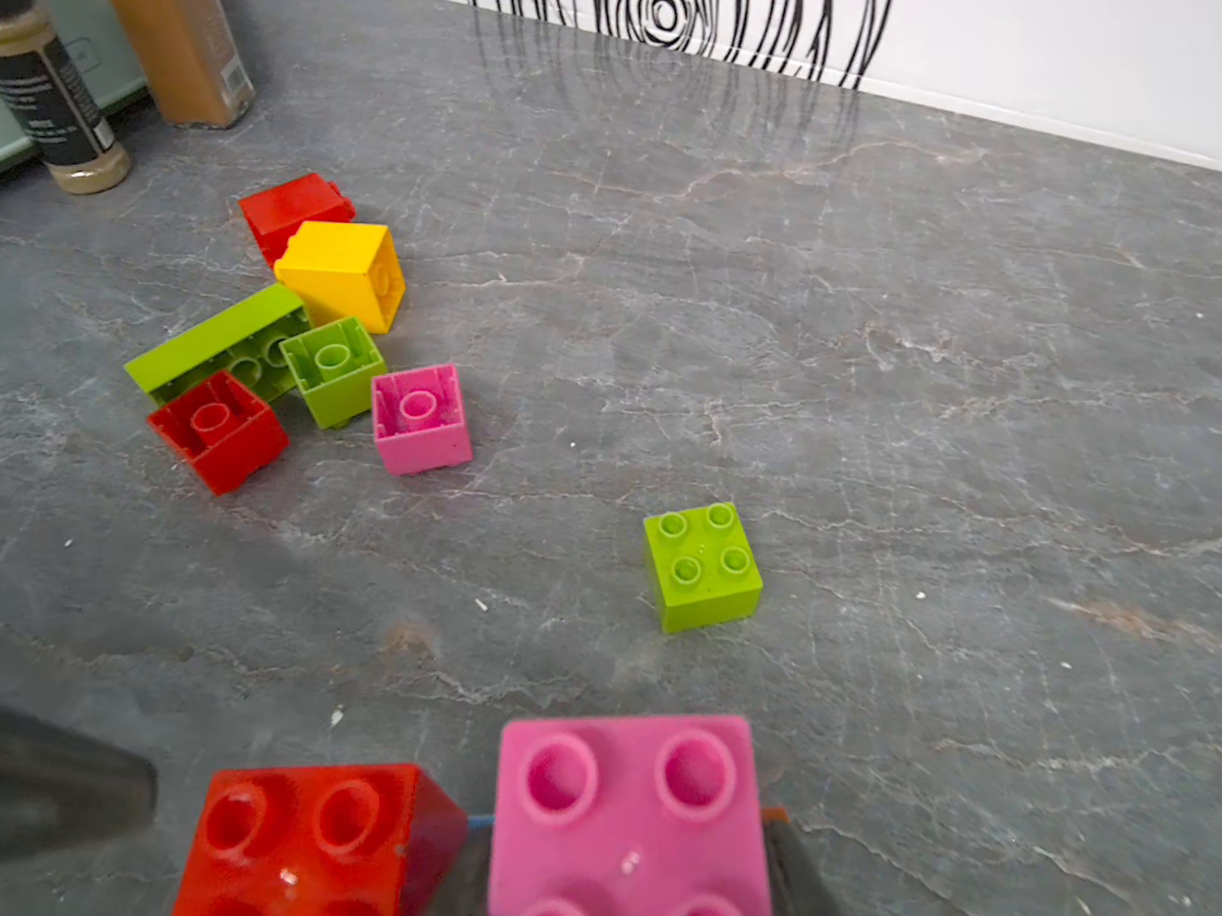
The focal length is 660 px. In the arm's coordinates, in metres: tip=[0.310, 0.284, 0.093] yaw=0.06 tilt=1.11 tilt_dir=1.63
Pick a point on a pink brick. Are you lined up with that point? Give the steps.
Pink brick: at (627, 863)
Going straight down, the gripper lands at: (629, 858)
Gap right in the image ≈ 0.000 m
Gap up in the image ≈ -0.004 m
Image right, in the arm's axes = (cos(yaw), sin(yaw)) = (cos(0.06), sin(0.06)) = (0.998, 0.060)
Image up, in the arm's axes = (-sin(yaw), cos(yaw)) = (-0.060, 0.998)
Move = gap right × image right + gap up × image up = 0.000 × (0.998, 0.060) + (-0.004) × (-0.060, 0.998) = (0.000, -0.004) m
Target = tip + move = (0.310, 0.284) + (0.000, -0.004) = (0.310, 0.280) m
Distance to move = √(0.000² + (-0.004)²) = 0.004 m
Lined up (within 0.02 m)? 0.004 < 0.02, so yes
